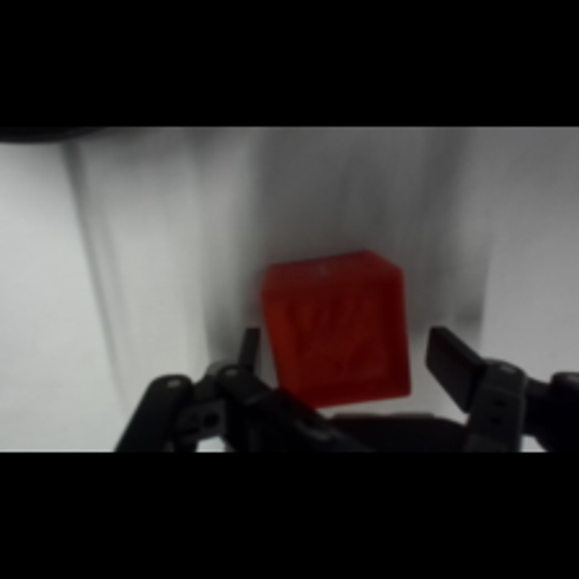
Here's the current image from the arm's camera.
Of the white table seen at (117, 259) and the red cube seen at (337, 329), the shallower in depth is the red cube.
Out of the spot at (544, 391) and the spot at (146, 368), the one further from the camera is the spot at (146, 368).
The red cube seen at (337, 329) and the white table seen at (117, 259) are 4.9 inches apart.
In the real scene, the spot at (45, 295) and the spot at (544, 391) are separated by 9.4 inches, point to point.
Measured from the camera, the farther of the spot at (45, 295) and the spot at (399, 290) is the spot at (45, 295).
